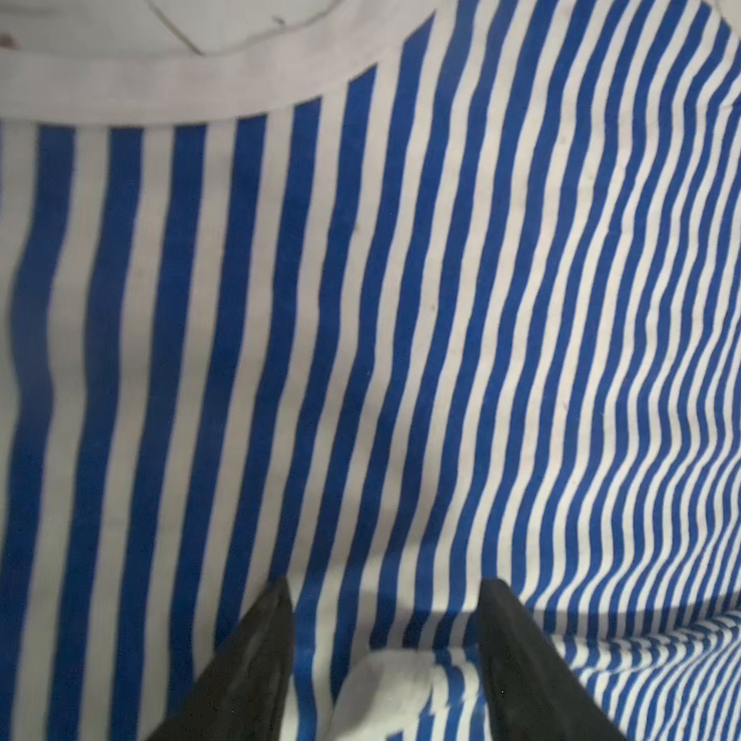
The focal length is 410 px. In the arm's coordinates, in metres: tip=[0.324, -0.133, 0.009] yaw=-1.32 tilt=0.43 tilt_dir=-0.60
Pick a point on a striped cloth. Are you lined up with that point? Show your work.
Striped cloth: pixel (554, 315)
Going straight down, the gripper lands at: (377, 582)
Offset right in the image: about 0.048 m
Offset up in the image: about 0.060 m
Image right, in the arm's axes = (cos(yaw), sin(yaw)) = (cos(-1.32), sin(-1.32)) = (0.248, -0.969)
Image up, in the arm's axes = (-sin(yaw), cos(yaw)) = (0.969, 0.248)
Move = offset right * image right + offset up * image up = 0.048 * (0.248, -0.969) + 0.060 * (0.969, 0.248) = (0.070, -0.032) m
Goal = tip + move = (0.324, -0.133) + (0.070, -0.032) = (0.394, -0.165) m
Length of the move = sqrt(0.070^2 + (-0.032)^2) = 0.077 m
Lined up (within 0.02 m)? 0.077 >= 0.02, so no
